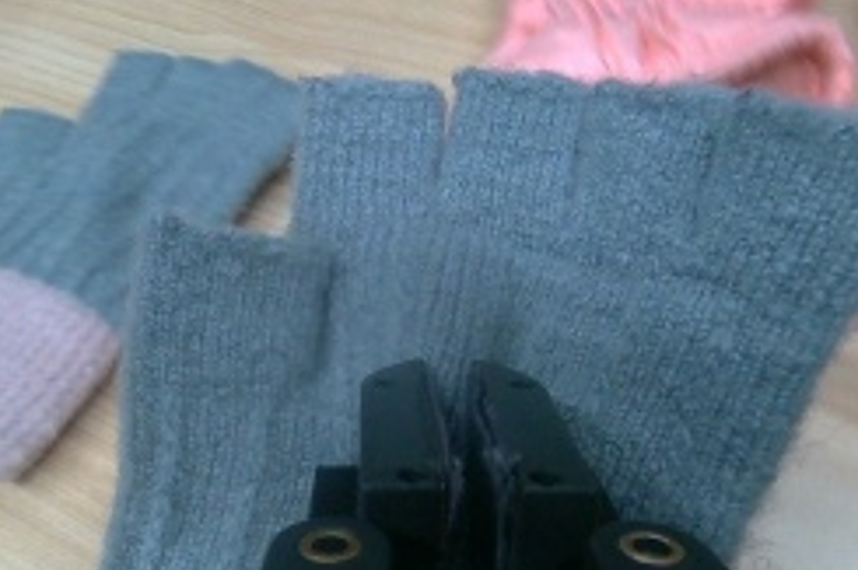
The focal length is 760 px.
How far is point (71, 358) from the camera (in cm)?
20.6
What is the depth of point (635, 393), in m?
0.097
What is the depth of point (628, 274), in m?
0.096
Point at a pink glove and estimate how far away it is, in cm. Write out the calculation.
Pixel: (723, 29)
Endpoints: (510, 9), (845, 42)
Apparent span = sqrt((845 - 510)^2 + (42 - 9)^2) = 337 px
Physical span: about 8.7 cm
Distance from the camera = focal length * physical span / apparent span = 760 * 8.7 / 337 = 19.6 cm
